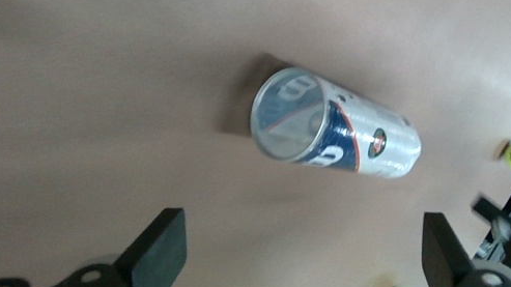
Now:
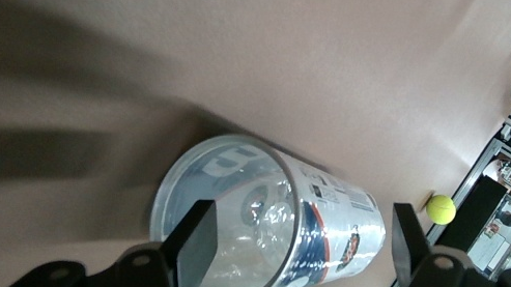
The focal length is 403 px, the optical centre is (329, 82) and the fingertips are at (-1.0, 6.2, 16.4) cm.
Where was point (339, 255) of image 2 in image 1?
[366, 146]
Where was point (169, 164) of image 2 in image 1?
[256, 90]
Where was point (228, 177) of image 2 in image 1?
[295, 101]
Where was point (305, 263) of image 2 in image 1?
[333, 147]
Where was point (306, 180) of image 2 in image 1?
[333, 91]
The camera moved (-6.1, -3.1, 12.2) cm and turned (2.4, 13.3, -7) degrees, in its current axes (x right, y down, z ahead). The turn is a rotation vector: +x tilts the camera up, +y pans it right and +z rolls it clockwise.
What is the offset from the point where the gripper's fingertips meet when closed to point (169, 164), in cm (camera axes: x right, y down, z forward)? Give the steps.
Same point in image 1: (256, 90)
Lens distortion: small
With the camera's turn undone = (256, 90) rotated by (-2.4, -13.3, 7) degrees = (152, 93)
Parallax in y = 93 − 164 = -71 px
Pixels from centre = 93 − 82 = 11 px
Depth = (focal length × move down − pixels from centre × move ahead) / parallax = (403 × (-3.1) − 11 × 12.2) / (-71) = (-1249.3 − 134.2) / (-71) = -1383.5 / (-71) = 19.5 cm
Right of the camera = (x − centre x) × depth / focal length = (169 − 329) × 19.5 / 403 = -7.7 cm
Down from the camera = (y − centre y) × depth / focal length = (164 − 82) × 19.5 / 403 = 4.0 cm
Offset = (right, down, depth) − fingertips = (-7.7, 4.0, 19.5) − (-1.0, 6.2, 16.4) = (-6.7, -2.2, 3.1) cm
Between the fingers? no
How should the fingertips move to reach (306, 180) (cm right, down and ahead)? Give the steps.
Same point in image 1: (333, 91)
Lens distortion: small
With the camera's turn undone = (333, 91) rotated by (-2.4, -13.3, 7) degrees = (236, 103)
Parallax in y = 103 − 180 = -77 px
Pixels from centre = 103 − 82 = 21 px
Depth = (focal length × move down − pixels from centre × move ahead) / parallax = (403 × (-3.1) − 21 × 12.2) / (-77) = (-1249.3 − 256.2) / (-77) = -1505.5 / (-77) = 19.6 cm
Right of the camera = (x − centre x) × depth / focal length = (306 − 329) × 19.6 / 403 = -1.1 cm
Down from the camera = (y − centre y) × depth / focal length = (180 − 82) × 19.6 / 403 = 4.8 cm
Offset = (right, down, depth) − fingertips = (-1.1, 4.8, 19.6) − (-1.0, 6.2, 16.4) = (-0.1, -1.4, 3.2) cm
Between the fingers? no
